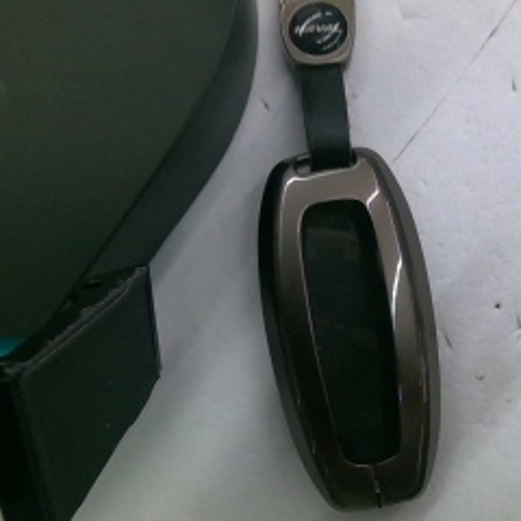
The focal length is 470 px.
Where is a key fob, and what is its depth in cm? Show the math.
Position in the image: (346, 287)
Endpoints: (270, 342), (433, 316)
Size in the image = √((433 − 270)² + (342 − 316)²) = 165 px
Actual size ≈ 4.1 cm
Depth = focal length × actual size ÷ size in the image = 470 × 4.1 ÷ 165 = 11.7 cm
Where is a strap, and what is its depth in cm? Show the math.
Position in the image: (320, 77)
Endpoints: (305, 119), (346, 114)
Size in the image = √((346 − 305)² + (119 − 114)²) = 41 px
Actual size ≈ 1.1 cm
Depth = focal length × actual size ÷ size in the image = 470 × 1.1 ÷ 41 = 12.6 cm
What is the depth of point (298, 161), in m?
0.119
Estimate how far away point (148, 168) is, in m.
0.131
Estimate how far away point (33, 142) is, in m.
0.131
